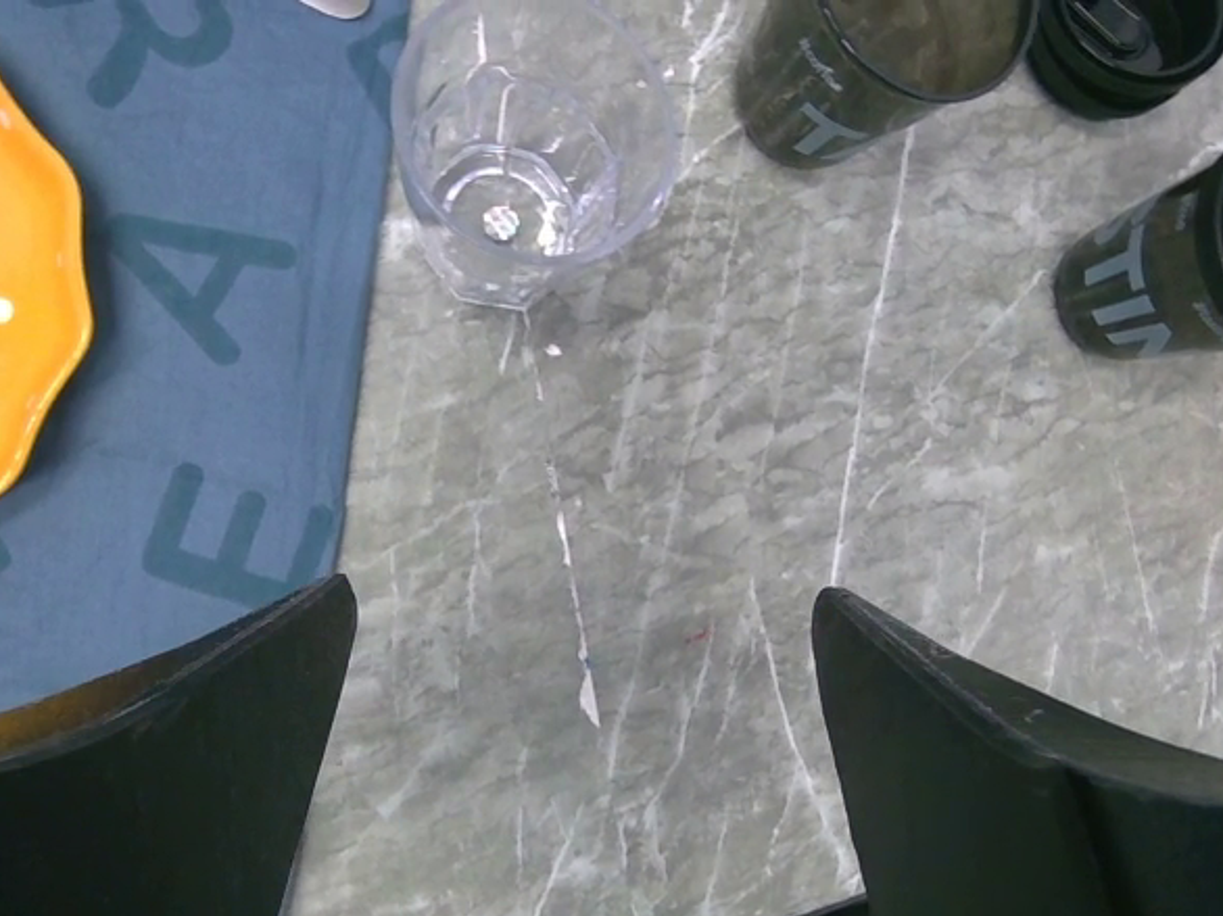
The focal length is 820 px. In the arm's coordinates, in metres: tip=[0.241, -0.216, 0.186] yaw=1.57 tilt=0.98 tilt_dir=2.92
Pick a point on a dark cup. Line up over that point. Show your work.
Dark cup: pixel (835, 74)
Going straight down, the gripper lands at: (460, 578)
Gap right in the picture: about 0.113 m
Gap up in the picture: about 0.174 m
Picture right, in the arm's axes = (cos(yaw), sin(yaw)) = (cos(1.57), sin(1.57)) = (0.001, 1.000)
Picture up, in the arm's axes = (-sin(yaw), cos(yaw)) = (-1.000, 0.001)
Move = gap right * picture right + gap up * picture up = 0.113 * (0.001, 1.000) + 0.174 * (-1.000, 0.001) = (-0.174, 0.113) m
New position = tip + move = (0.241, -0.216) + (-0.174, 0.113) = (0.067, -0.103) m
Length of the move = sqrt((-0.174)^2 + 0.113^2) = 0.207 m
Lined up already (within 0.02 m)? 0.207 >= 0.02, so no
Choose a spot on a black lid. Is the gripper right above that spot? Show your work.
Black lid: pixel (1109, 57)
Going straight down, the gripper lands at: (460, 578)
Gap right in the picture: about 0.290 m
Gap up in the picture: about 0.243 m
Picture right, in the arm's axes = (cos(yaw), sin(yaw)) = (cos(1.57), sin(1.57)) = (0.001, 1.000)
Picture up, in the arm's axes = (-sin(yaw), cos(yaw)) = (-1.000, 0.001)
Move = gap right * picture right + gap up * picture up = 0.290 * (0.001, 1.000) + 0.243 * (-1.000, 0.001) = (-0.243, 0.290) m
New position = tip + move = (0.241, -0.216) + (-0.243, 0.290) = (-0.002, 0.074) m
Length of the move = sqrt((-0.243)^2 + 0.290^2) = 0.378 m
Lined up (within 0.02 m)? 0.378 >= 0.02, so no
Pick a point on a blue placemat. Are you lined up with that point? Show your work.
Blue placemat: pixel (220, 126)
Going straight down, the gripper lands at: (460, 578)
Gap right in the picture: about -0.091 m
Gap up in the picture: about 0.162 m
Picture right, in the arm's axes = (cos(yaw), sin(yaw)) = (cos(1.57), sin(1.57)) = (0.001, 1.000)
Picture up, in the arm's axes = (-sin(yaw), cos(yaw)) = (-1.000, 0.001)
Move = gap right * picture right + gap up * picture up = -0.091 * (0.001, 1.000) + 0.162 * (-1.000, 0.001) = (-0.162, -0.091) m
New position = tip + move = (0.241, -0.216) + (-0.162, -0.091) = (0.079, -0.307) m
Length of the move = sqrt((-0.162)^2 + (-0.091)^2) = 0.186 m
Lined up (within 0.02 m)? 0.186 >= 0.02, so no
